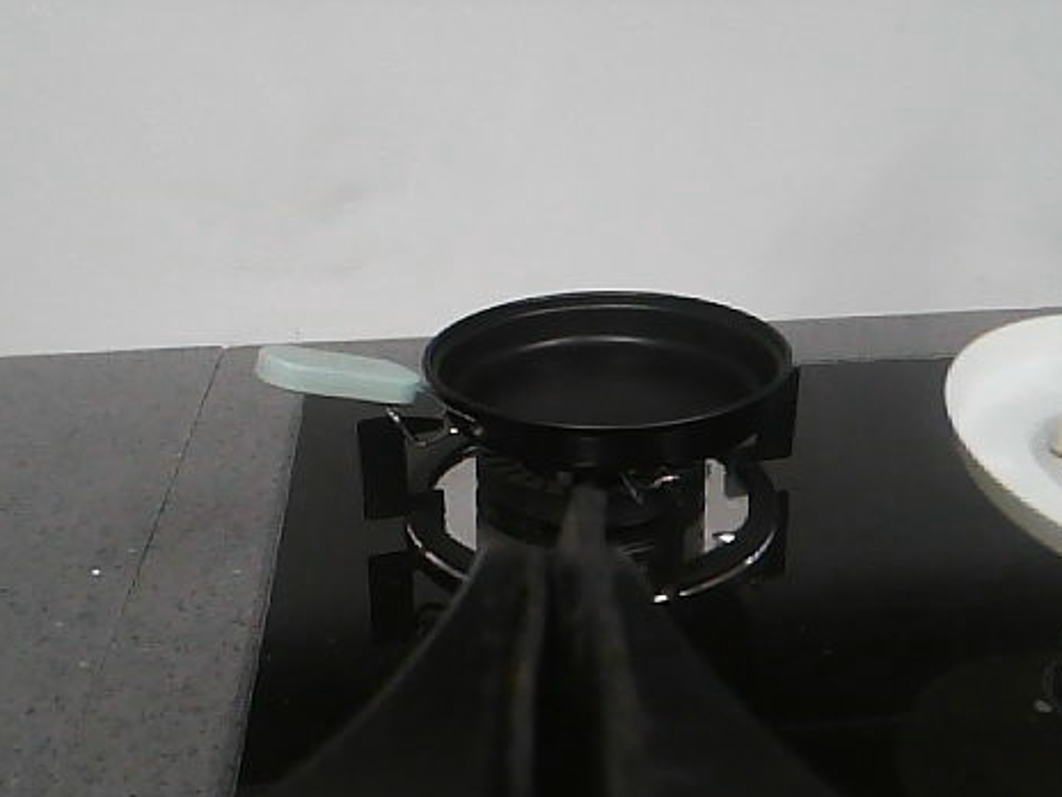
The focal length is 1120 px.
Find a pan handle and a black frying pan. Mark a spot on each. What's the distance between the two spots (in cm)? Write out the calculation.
Pan handle: at (305, 372), depth ~ 41.9 cm
Black frying pan: at (580, 383), depth ~ 56.1 cm
Gap in the image plane ~ 10.5 cm
Depth gap = 56.1 - 41.9 = 14.2 cm
Total distance = sqrt(gap in the image plane**2 + depth gap**2) = sqrt(10.5**2 + 14.2**2) = 17.7 cm
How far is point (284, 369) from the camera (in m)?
0.416
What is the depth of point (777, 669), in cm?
43.4
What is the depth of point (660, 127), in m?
0.761
